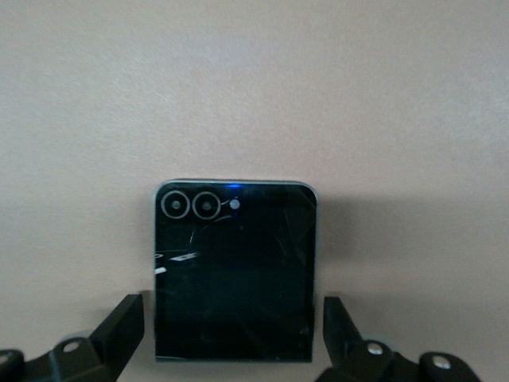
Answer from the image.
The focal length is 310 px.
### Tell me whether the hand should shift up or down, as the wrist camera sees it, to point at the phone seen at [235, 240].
Up.

